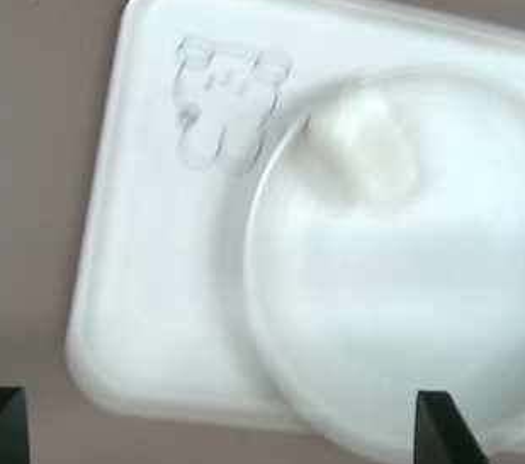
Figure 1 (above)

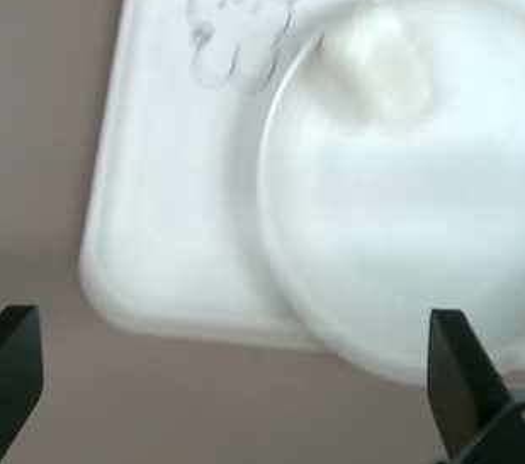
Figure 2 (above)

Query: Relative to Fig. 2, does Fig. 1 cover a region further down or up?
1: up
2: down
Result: 1
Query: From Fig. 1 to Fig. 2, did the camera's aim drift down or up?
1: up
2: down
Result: 2
